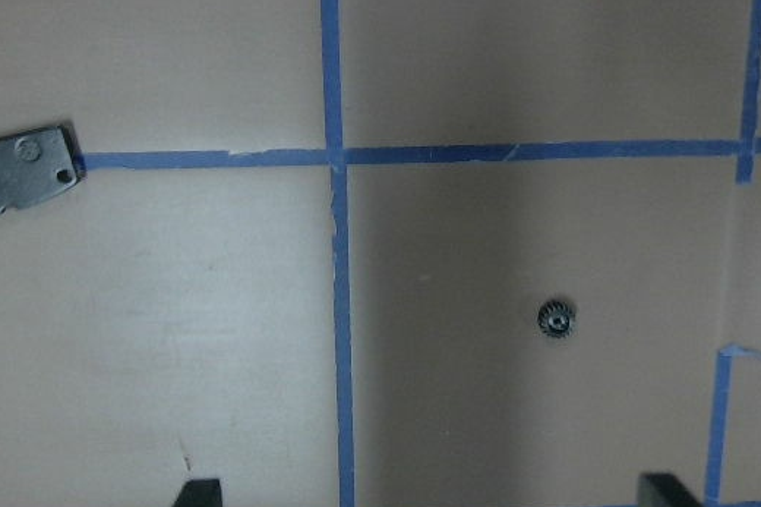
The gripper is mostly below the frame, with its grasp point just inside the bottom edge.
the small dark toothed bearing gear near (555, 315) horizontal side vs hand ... right
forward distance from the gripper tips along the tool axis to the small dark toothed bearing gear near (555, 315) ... 25.8 cm
